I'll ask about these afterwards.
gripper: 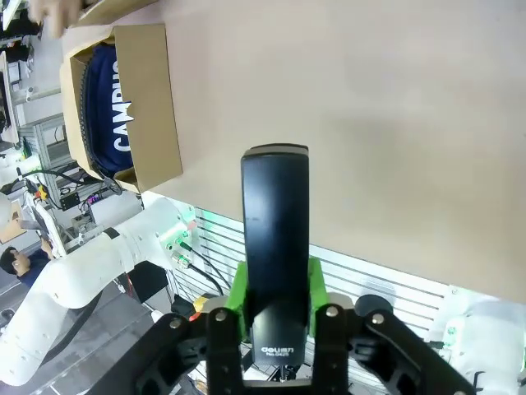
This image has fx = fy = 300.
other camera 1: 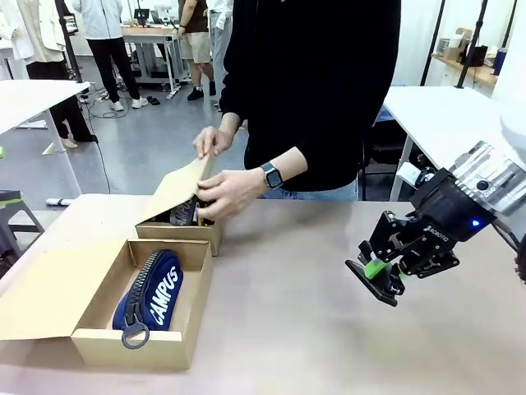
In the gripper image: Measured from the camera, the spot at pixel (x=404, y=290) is 481 millimetres away.
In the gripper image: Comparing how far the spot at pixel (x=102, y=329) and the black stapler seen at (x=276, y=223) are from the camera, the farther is the spot at pixel (x=102, y=329).
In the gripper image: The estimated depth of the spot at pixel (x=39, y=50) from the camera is 2694 millimetres.
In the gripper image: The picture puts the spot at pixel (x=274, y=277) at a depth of 120 millimetres.
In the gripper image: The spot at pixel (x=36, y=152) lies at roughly 1659 millimetres from the camera.
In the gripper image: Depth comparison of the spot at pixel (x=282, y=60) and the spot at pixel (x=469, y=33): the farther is the spot at pixel (x=282, y=60).
